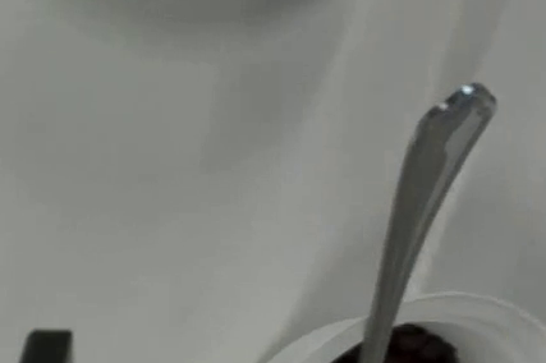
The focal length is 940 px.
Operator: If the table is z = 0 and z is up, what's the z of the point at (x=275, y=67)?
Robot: The point at (x=275, y=67) is 0.0 centimetres above the table.
